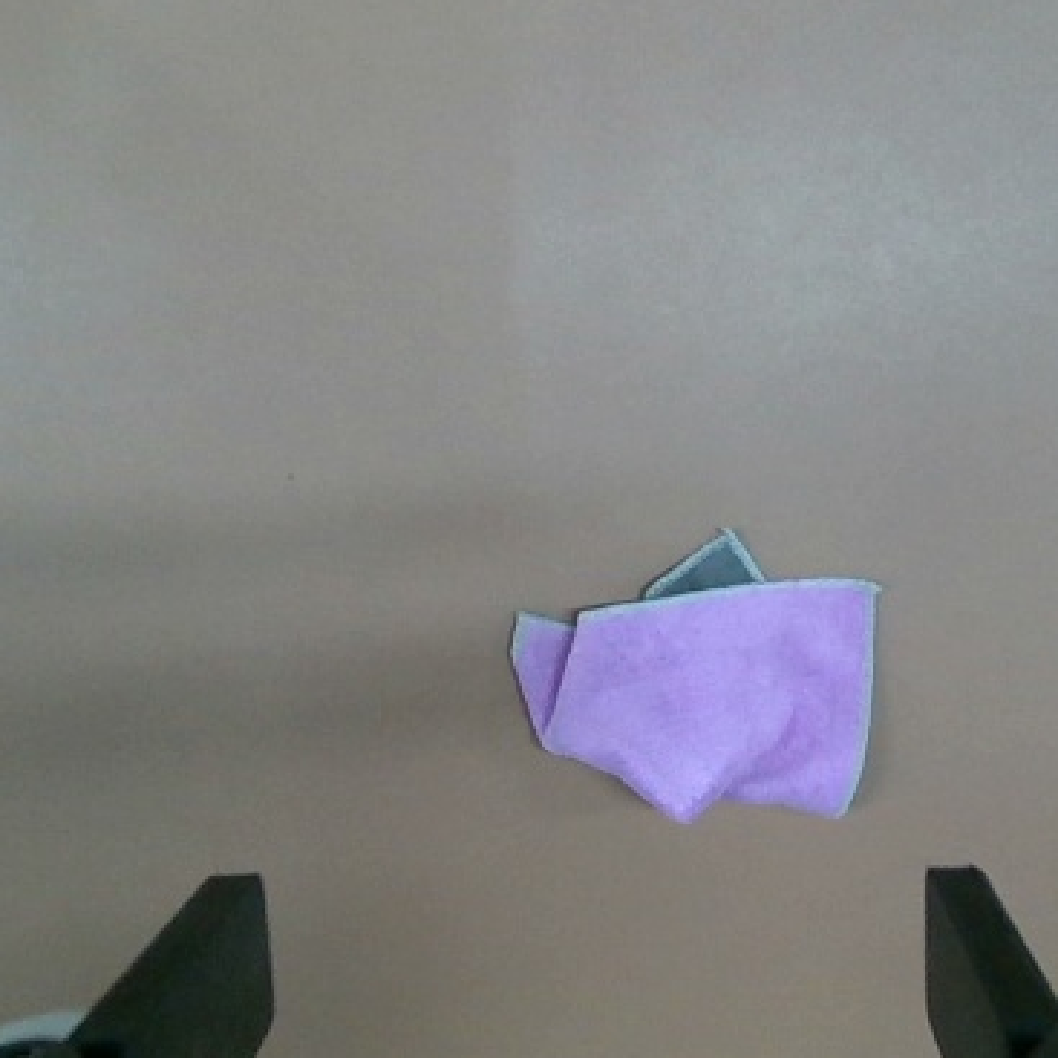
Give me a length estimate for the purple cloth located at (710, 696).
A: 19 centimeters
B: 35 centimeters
A

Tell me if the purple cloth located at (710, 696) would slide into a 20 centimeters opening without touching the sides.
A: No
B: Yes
B

